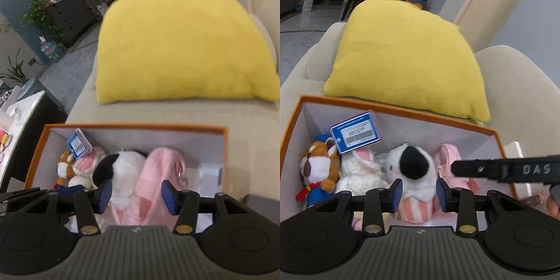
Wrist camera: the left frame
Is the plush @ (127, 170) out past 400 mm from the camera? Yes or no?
no
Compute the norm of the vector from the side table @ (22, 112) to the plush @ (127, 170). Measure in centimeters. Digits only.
90.7
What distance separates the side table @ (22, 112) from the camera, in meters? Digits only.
0.758
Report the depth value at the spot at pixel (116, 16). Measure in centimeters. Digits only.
35.6
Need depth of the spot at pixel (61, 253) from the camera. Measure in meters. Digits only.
0.039
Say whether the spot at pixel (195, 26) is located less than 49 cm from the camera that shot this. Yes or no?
yes
